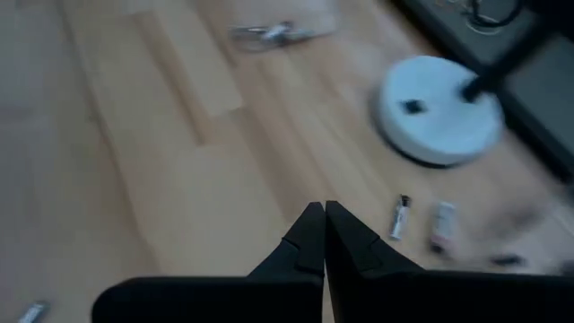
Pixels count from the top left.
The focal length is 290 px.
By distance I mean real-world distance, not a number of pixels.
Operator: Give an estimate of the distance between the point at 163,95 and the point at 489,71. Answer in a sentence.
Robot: I get 319 millimetres.
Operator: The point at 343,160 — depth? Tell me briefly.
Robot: About 289 millimetres.
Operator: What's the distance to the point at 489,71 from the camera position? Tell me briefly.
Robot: 273 millimetres or so.
